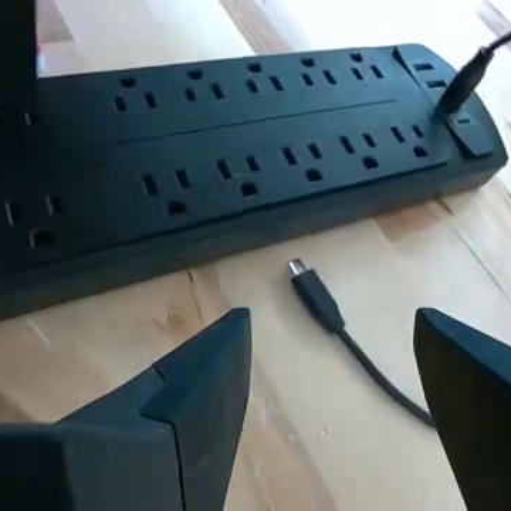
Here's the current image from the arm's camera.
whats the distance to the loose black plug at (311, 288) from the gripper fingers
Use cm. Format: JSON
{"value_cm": 9.4}

